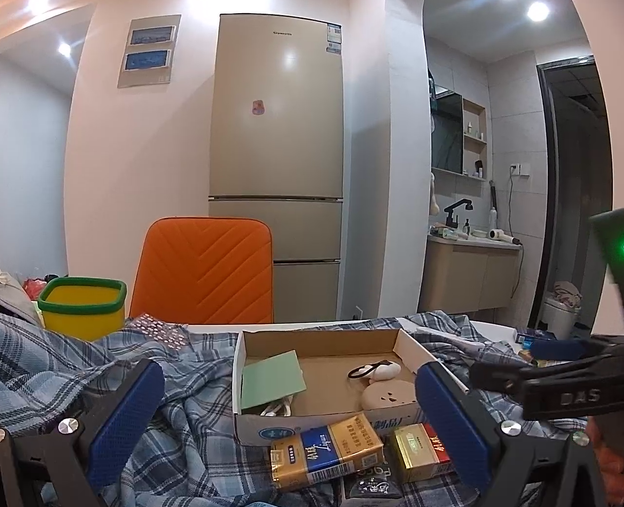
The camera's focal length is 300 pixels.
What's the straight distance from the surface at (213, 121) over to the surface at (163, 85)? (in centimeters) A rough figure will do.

73 cm

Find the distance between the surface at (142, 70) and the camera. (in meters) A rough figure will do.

1.29 m

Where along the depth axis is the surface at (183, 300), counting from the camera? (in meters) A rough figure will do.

0.69 m

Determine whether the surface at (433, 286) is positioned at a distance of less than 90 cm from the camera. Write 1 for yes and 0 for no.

0

